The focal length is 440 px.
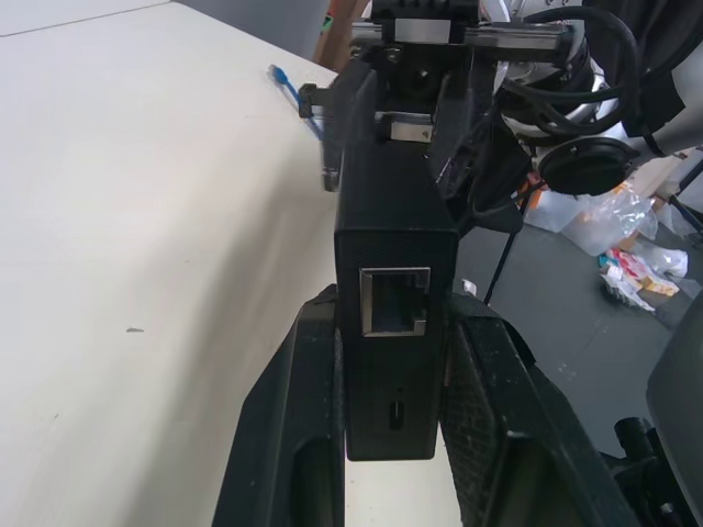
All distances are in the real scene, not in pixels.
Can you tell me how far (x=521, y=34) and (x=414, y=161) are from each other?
73 millimetres

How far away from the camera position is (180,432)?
17.1 centimetres

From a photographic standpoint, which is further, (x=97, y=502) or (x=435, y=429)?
(x=97, y=502)

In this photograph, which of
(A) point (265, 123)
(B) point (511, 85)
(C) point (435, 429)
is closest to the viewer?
(C) point (435, 429)

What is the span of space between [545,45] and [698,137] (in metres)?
0.229

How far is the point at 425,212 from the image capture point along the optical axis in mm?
79

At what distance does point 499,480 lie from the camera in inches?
2.40

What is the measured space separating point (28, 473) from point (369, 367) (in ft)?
0.447

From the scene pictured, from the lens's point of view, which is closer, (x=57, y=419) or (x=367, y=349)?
(x=367, y=349)

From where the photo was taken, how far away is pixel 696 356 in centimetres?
27.1

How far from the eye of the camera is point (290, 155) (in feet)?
1.202

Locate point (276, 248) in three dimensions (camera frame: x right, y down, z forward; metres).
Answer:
(-0.047, -0.010, 0.272)

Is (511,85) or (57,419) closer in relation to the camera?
(57,419)

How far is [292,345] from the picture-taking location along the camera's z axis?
73mm

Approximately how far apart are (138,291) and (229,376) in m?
0.063

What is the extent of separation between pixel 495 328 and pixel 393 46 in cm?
11.8

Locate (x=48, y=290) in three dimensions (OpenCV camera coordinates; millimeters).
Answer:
(-136, 11, 192)

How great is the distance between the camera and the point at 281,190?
1.057 ft

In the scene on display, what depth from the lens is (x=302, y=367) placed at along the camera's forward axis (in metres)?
0.068

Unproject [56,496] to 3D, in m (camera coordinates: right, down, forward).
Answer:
(-0.097, 0.077, 0.141)

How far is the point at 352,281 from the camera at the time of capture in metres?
0.077

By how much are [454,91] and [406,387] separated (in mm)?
96

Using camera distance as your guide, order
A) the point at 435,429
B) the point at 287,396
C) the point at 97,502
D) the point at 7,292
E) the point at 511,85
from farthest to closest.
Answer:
the point at 511,85, the point at 7,292, the point at 97,502, the point at 435,429, the point at 287,396
